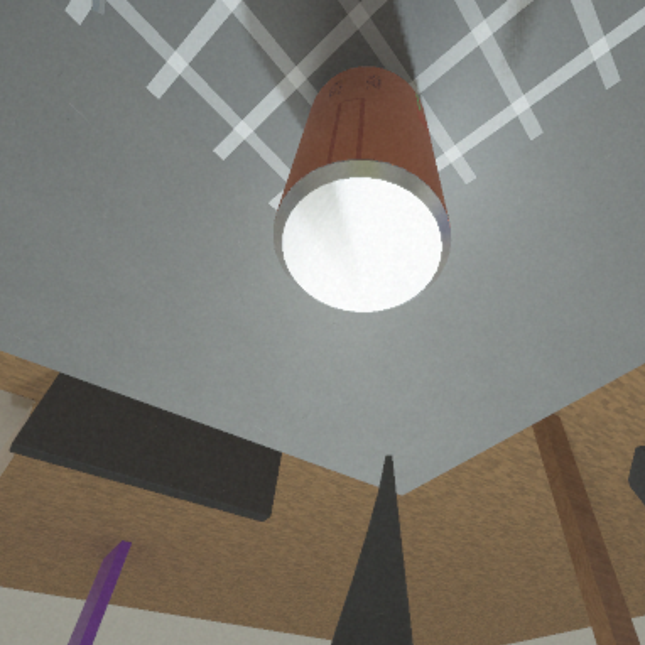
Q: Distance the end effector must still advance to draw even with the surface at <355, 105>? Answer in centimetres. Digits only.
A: 8.4
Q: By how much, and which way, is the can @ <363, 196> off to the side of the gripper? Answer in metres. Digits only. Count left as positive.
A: +0.048
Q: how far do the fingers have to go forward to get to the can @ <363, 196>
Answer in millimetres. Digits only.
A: 35
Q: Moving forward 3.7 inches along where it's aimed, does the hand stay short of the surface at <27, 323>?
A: Yes.
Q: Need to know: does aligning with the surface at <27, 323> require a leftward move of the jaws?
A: Yes.
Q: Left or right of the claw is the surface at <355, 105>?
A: left
